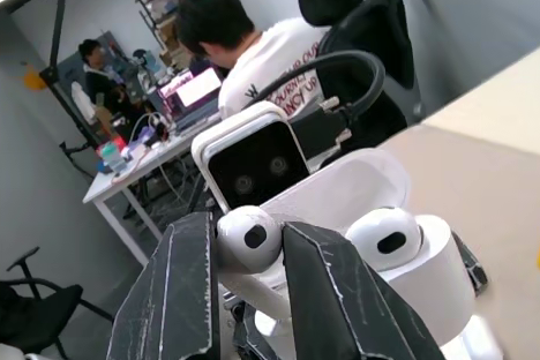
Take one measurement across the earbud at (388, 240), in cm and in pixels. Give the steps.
True span: about 1.7 cm
Edge pixels: (370, 213), (404, 264)
Span in the image = sqrt((404 - 370)^2 + (264 - 213)^2) = 61 px
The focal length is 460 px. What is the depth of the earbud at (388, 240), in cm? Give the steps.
Distance = focal length * true span / span in the image = 460 * 1.7 / 61 = 12.8 cm
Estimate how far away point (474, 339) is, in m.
0.323
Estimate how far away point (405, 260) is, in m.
0.124
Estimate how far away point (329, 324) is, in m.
0.069
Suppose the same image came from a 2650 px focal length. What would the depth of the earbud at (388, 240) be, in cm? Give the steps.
Distance = focal length * true span / span in the image = 2650 * 1.7 / 61 = 73.9 cm
